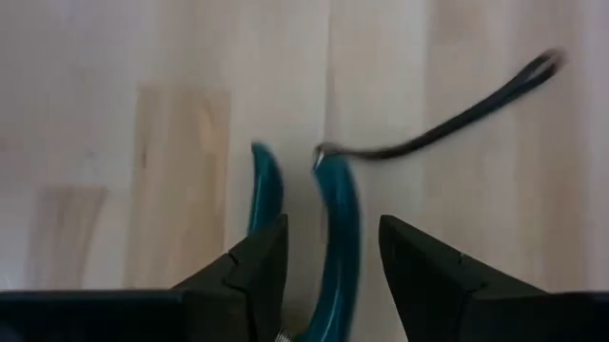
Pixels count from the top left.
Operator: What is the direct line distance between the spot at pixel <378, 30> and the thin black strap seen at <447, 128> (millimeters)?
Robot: Roughly 56 mm.
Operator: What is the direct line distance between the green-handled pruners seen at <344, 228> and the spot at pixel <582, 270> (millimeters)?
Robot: Roughly 115 mm.
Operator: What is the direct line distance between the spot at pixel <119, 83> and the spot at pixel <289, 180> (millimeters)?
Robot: Roughly 89 mm.
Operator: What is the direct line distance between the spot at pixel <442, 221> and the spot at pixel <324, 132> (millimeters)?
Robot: Roughly 68 mm.
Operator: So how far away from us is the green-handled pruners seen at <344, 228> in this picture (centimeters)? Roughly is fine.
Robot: Roughly 12 cm.
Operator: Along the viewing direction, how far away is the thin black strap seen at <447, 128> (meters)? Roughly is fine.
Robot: Roughly 0.14 m.
